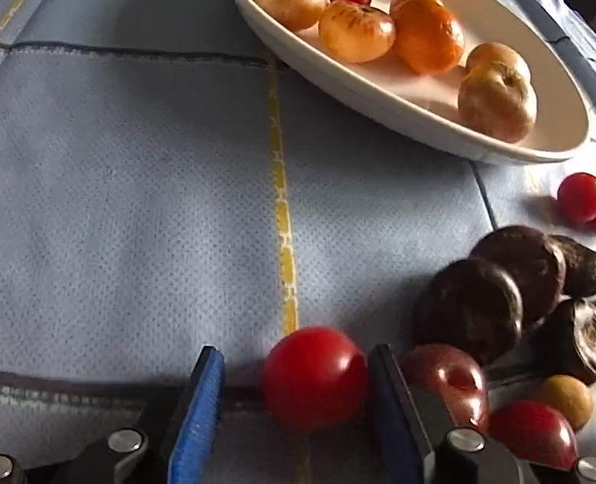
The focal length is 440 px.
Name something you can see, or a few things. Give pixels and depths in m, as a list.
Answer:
- white oval bowl [551, 139]: 0.230 m
- red tomato [315, 377]: 0.109 m

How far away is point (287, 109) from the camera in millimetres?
200

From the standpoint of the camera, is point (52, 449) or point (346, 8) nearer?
point (52, 449)

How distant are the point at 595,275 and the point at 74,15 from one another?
297mm

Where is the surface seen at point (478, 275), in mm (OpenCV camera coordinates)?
(62, 11, 142)

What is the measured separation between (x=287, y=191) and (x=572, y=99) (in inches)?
8.93

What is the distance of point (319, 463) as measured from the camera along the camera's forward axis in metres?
0.122

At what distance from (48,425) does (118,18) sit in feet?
0.684

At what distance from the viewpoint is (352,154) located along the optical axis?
19.6 cm

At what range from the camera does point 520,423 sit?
0.116 m

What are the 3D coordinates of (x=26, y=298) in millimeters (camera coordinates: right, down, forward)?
(-89, 18, 122)

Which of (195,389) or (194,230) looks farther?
(194,230)

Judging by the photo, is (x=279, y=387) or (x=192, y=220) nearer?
(x=279, y=387)

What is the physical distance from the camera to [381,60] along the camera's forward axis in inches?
9.16

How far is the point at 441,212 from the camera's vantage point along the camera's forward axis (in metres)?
0.192

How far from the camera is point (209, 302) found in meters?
0.141

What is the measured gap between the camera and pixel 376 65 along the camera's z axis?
0.227 meters

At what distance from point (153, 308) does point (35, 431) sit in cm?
5.5
